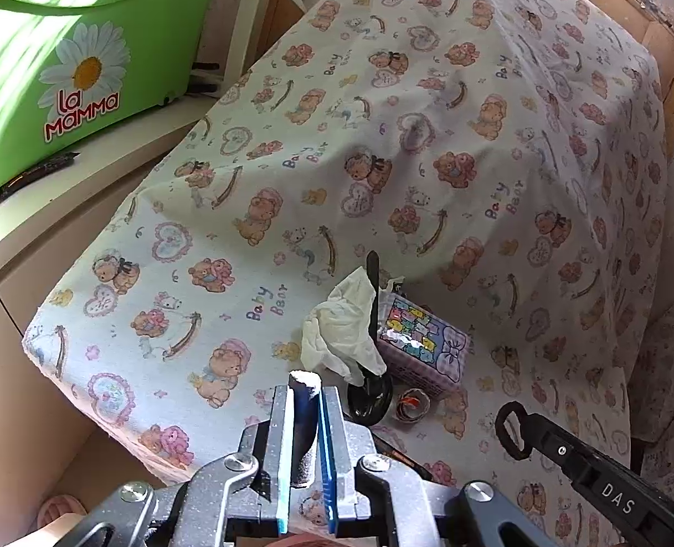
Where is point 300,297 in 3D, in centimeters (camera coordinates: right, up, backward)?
(-2.7, -1.8, -25.5)

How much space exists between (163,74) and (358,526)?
0.475m

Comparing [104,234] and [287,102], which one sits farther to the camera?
[287,102]

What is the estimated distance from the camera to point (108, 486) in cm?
38.8

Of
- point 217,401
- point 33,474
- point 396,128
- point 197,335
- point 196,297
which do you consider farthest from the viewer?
point 33,474

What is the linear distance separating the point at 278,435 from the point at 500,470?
21.0 cm

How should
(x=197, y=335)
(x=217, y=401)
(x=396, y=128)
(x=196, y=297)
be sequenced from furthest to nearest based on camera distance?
1. (x=396, y=128)
2. (x=196, y=297)
3. (x=197, y=335)
4. (x=217, y=401)

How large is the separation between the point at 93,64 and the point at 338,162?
264mm

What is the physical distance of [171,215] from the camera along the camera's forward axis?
247 millimetres

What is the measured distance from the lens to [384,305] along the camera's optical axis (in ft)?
0.781

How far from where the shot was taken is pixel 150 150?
0.321 m

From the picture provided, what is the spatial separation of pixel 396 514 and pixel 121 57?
416 mm

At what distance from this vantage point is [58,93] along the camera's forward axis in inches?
7.91

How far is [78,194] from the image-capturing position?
0.244 meters

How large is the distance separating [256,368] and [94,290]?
0.129m

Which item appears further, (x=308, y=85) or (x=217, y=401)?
(x=308, y=85)

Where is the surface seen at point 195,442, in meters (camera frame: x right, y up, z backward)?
(-0.075, -0.091, -0.156)

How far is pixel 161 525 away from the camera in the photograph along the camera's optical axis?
52mm

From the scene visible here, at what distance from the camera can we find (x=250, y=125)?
0.297m

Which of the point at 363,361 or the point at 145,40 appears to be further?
the point at 145,40

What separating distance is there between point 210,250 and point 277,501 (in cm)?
21.7

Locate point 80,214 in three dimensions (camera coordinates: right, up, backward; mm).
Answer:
(-249, 66, -262)

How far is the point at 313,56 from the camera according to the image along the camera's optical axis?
0.986 ft
